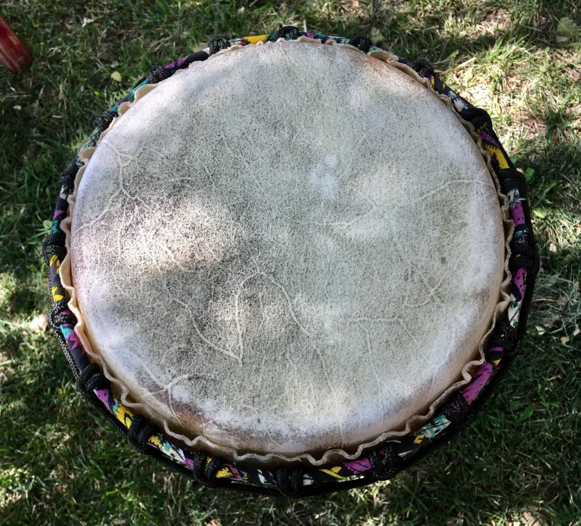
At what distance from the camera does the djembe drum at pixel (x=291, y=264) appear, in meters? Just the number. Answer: 0.572
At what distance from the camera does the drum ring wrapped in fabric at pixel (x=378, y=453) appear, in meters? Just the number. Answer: 0.580
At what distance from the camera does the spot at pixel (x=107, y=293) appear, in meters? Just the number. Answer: 0.583
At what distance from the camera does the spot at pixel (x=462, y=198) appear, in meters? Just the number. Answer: 0.594
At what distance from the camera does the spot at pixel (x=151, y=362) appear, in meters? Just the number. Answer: 0.569
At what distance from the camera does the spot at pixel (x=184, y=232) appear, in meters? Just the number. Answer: 0.580
